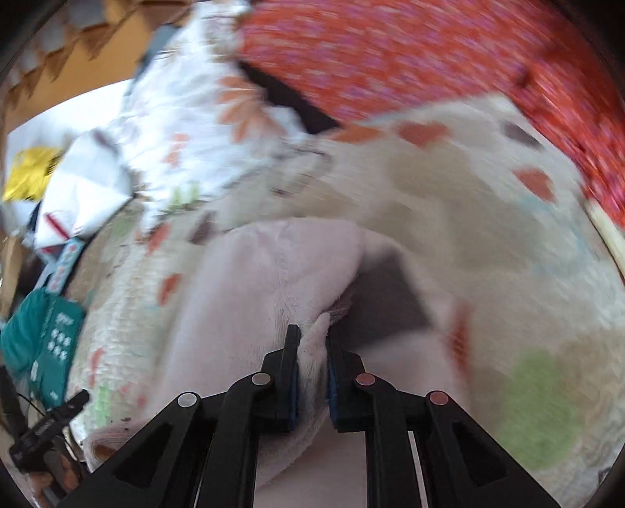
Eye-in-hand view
Q: I wonder if the point at (263, 319) is further away from the camera than the point at (486, 185).
A. Yes B. No
A: B.
Q: What's the distance to the point at (422, 140) from the camera position?
A. 50.7 centimetres B. 27.9 centimetres
A: B.
Q: Give me the depth of the point at (382, 93).
A. 36.1 centimetres B. 16.5 centimetres
A: A.
Q: From the camera's point of view, which is nearer: the point at (216, 199) or the point at (436, 189)?
A. the point at (436, 189) B. the point at (216, 199)
A: A.
Q: how far is the point at (263, 319) from the point at (436, 189) in real life
A. 12.2 centimetres B. 22.6 centimetres C. 3.6 centimetres D. 6.6 centimetres
A: B.
